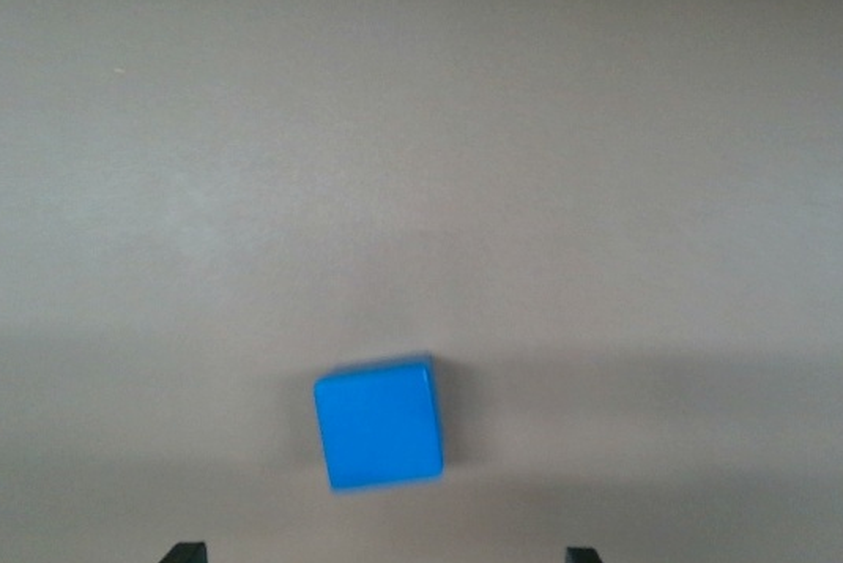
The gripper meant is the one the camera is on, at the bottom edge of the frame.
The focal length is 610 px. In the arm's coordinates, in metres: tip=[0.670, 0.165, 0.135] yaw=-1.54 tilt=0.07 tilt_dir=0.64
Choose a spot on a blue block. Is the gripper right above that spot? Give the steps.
Blue block: pixel (377, 412)
Going straight down, the gripper lands at: (413, 468)
Offset right in the picture ≈ -0.015 m
Offset up in the picture ≈ 0.024 m
Picture right, in the arm's axes = (cos(yaw), sin(yaw)) = (cos(-1.54), sin(-1.54)) = (0.031, -1.000)
Picture up, in the arm's axes = (-sin(yaw), cos(yaw)) = (1.000, 0.031)
Move = offset right · picture right + offset up · picture up = -0.015 · (0.031, -1.000) + 0.024 · (1.000, 0.031) = (0.024, 0.016) m
Target = tip + move = (0.670, 0.165) + (0.024, 0.016) = (0.694, 0.181) m
Length of the move = √(0.024² + 0.016²) = 0.029 m
Lined up (within 0.02 m)? 0.029 ≥ 0.02, so no
